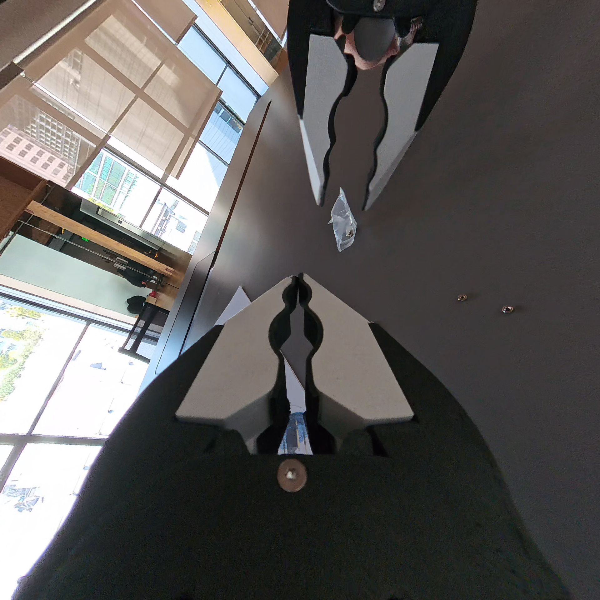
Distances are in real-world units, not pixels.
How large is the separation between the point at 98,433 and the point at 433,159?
3.717m

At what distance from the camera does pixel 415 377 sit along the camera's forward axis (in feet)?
0.246

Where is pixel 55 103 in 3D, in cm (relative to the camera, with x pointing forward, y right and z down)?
(290.0, -281.4, -226.6)

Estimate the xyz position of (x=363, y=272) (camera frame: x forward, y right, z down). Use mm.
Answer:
(211, 53, -23)

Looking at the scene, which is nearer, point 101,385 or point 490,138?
point 490,138

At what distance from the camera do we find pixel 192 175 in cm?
413.8

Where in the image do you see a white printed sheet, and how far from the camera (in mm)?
[238,300], 356 mm

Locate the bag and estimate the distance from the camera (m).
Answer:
(342, 222), 0.235 m

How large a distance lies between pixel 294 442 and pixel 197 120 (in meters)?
5.348

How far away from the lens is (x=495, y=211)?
6.07 inches

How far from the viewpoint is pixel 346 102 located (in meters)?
0.364

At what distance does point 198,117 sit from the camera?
4.231m

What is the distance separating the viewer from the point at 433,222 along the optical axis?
18.2 centimetres

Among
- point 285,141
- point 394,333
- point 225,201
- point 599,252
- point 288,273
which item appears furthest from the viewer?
point 225,201

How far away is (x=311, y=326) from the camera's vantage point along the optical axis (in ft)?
0.343

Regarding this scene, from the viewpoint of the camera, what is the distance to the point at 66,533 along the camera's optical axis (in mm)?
46

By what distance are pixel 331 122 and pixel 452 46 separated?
0.073m

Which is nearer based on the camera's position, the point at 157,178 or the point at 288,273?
the point at 288,273

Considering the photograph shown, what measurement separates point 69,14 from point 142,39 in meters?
1.048
